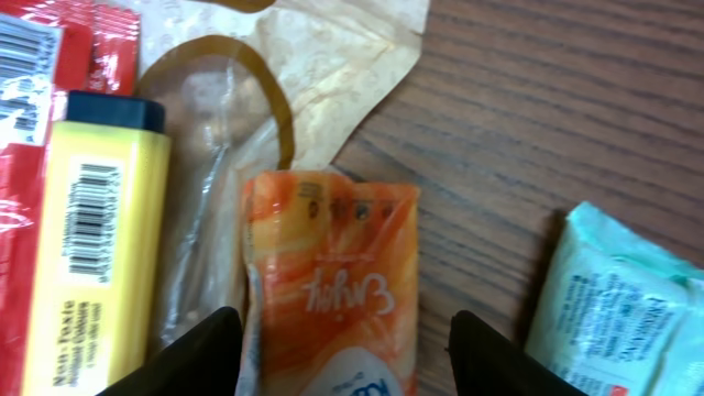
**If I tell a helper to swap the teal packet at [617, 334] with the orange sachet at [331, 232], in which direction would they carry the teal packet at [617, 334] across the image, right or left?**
left

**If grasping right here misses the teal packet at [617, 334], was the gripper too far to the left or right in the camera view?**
left

